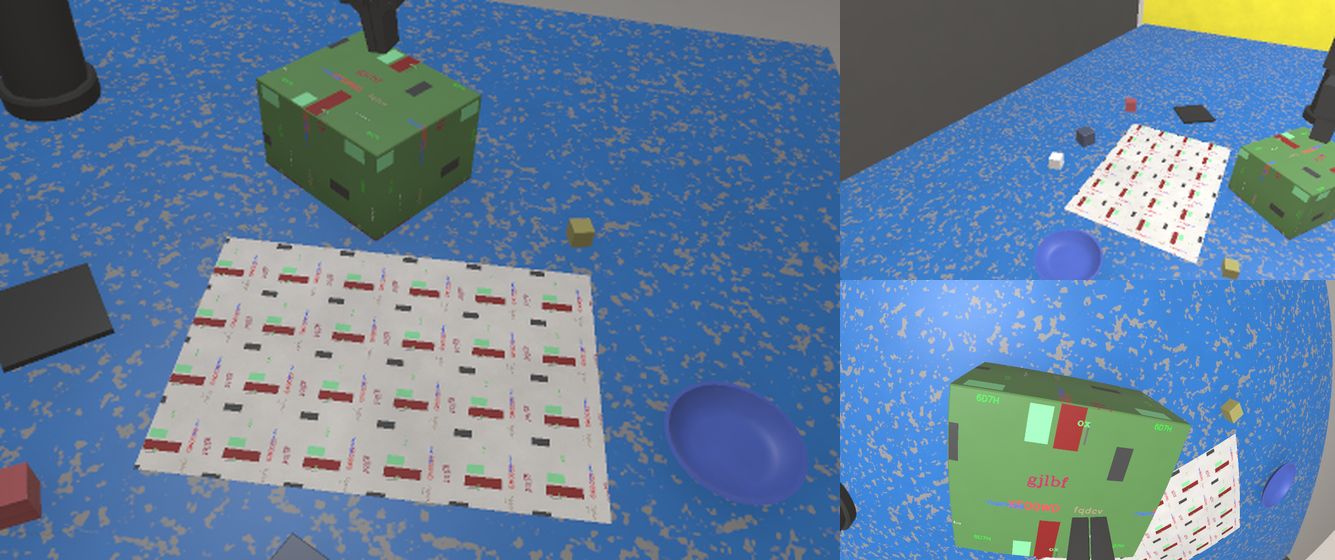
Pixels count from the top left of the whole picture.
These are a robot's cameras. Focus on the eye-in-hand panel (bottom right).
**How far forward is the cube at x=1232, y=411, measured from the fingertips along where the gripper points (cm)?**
13.7 cm

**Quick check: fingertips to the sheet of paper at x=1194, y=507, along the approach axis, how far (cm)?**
14.3 cm

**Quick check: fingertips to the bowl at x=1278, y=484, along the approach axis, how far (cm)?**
17.1 cm

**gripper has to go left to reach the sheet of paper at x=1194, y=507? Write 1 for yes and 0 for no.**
0

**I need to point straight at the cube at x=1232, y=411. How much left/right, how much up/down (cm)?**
right 15.7 cm and up 0.8 cm

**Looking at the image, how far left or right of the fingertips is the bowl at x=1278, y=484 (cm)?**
right 33.6 cm

